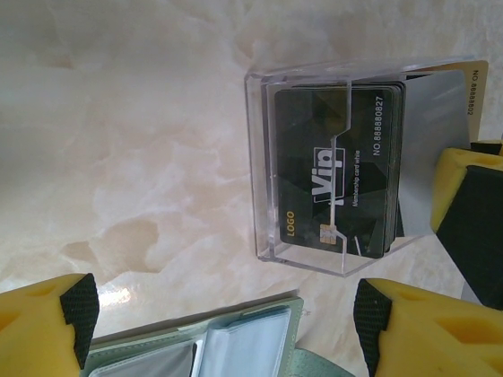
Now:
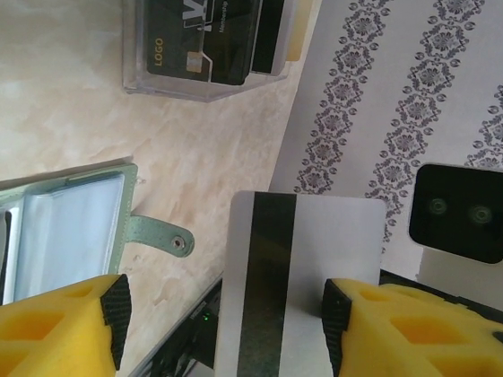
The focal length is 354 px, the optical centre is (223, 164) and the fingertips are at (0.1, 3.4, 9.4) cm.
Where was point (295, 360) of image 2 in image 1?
out of view
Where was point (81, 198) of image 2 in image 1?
[252, 333]
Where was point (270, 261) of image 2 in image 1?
out of view
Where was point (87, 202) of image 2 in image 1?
[256, 336]
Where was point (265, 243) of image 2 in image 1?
out of view
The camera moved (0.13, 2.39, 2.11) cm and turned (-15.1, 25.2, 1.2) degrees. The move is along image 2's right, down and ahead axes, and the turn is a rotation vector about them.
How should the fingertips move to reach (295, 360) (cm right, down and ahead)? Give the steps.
Match in image 1: out of view, so can't triangulate
Depth by eye: about 8.7 cm
Right of the camera = (x - centre x) * depth / focal length = (295 - 223) * 8.7 / 354 = 1.8 cm
Down from the camera = (y - centre y) * depth / focal length = (360 - 164) * 8.7 / 354 = 4.8 cm
Offset = (right, down, depth) - fingertips = (1.8, 4.8, 8.7) - (0.1, 3.4, 9.4) = (1.7, 1.4, -0.7) cm
Would closing now pinch that exact spot? yes
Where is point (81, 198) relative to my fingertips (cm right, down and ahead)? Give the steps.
Match in image 1: (252, 333)
Lens distortion: small
Without the rotation = (252, 333) rotated by (15.1, -25.2, -1.2) degrees = (97, 235)
Shift in y = 235 - 198 = 37 px
Pixels from centre = 235 - 164 = 71 px
Depth = (focal length * move down - pixels from centre * move ahead) / shift = (354 * 2.39 - 71 * 2.11) / 37 = (846.06 - 149.81) / 37 = 696.25 / 37 = 18.8 cm
Right of the camera = (x - centre x) * depth / focal length = (81 - 223) * 18.8 / 354 = -7.5 cm
Down from the camera = (y - centre y) * depth / focal length = (198 - 164) * 18.8 / 354 = 1.8 cm
Offset = (right, down, depth) - fingertips = (-7.5, 1.8, 18.8) - (0.1, 3.4, 9.4) = (-7.6, -1.6, 9.4) cm
Would closing now pinch that exact spot? no
